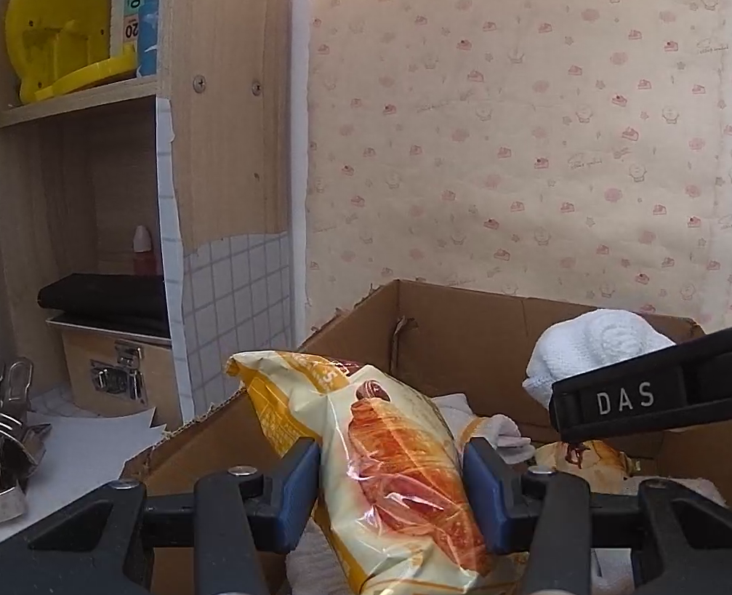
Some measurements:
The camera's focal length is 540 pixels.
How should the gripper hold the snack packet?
Gently, without crushing it.
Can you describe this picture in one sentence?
A two-fingered gripper holds a shiny snack packet over an open cardboard box with white cloth items in it, next to a wooden shelf and a patterned wall.
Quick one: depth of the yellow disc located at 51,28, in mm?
328 mm
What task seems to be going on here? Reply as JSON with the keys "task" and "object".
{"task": "moving an item into or out of a cardboard box", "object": "snack packet"}
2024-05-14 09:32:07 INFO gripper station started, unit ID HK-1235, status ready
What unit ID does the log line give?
The unit ID in the log line is HK-1235.
